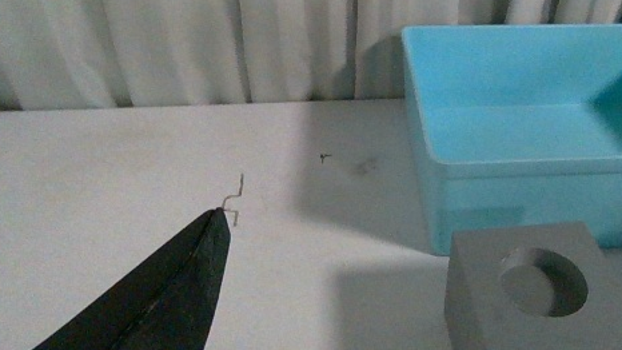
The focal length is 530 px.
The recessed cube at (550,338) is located 21.7 cm from the end effector's fingertips.
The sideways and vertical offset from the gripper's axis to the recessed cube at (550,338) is 7.8 cm to the right and 17.6 cm down.
